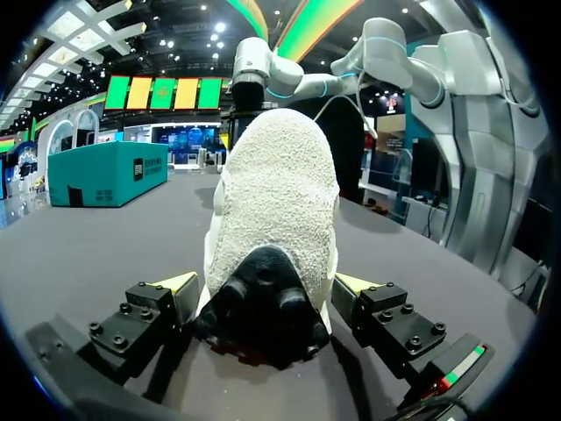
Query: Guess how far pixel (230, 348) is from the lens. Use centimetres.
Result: Approx. 7.8 centimetres.
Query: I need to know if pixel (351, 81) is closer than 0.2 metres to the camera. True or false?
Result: False.
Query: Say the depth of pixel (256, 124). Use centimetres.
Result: Approx. 6.9 centimetres.
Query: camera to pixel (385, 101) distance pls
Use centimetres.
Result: Approx. 384.1 centimetres.
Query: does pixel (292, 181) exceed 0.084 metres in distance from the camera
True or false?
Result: False.
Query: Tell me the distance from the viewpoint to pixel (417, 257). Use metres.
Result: Approx. 0.206 metres.
